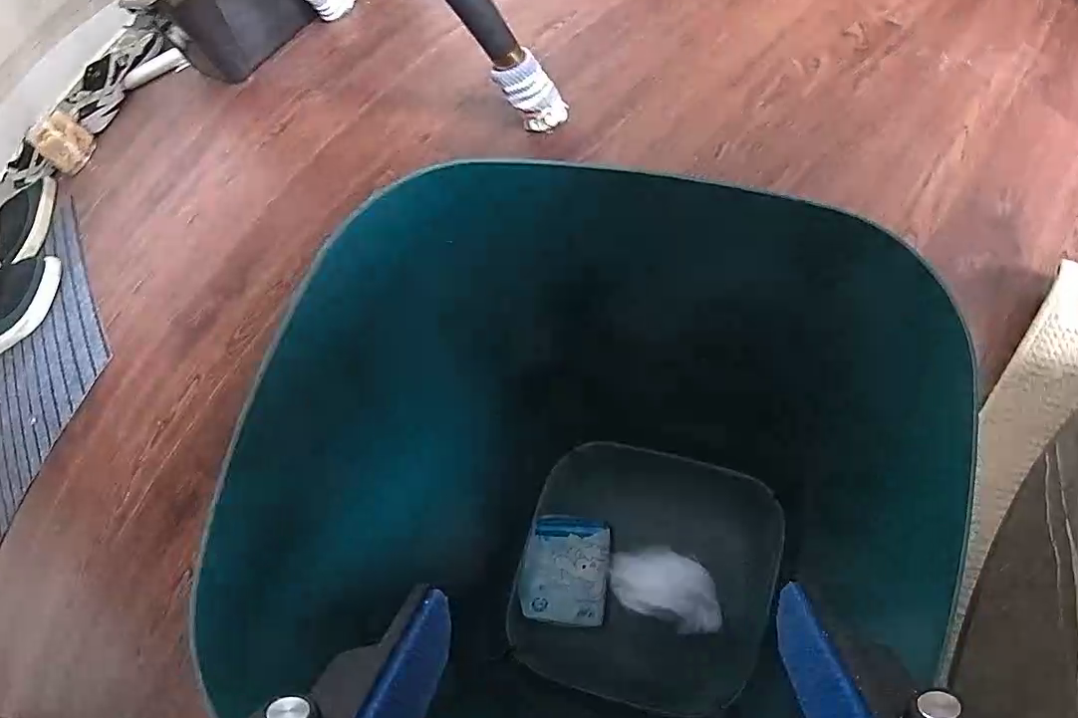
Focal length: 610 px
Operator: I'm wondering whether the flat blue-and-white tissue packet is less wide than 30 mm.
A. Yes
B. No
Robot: B
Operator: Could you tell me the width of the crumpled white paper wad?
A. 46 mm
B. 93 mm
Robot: A
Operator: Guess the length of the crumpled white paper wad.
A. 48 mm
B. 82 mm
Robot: B
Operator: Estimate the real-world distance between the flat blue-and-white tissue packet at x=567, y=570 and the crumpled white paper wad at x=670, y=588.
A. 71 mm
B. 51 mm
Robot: A
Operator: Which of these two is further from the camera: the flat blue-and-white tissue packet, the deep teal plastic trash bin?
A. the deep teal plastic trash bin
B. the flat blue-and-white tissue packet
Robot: B
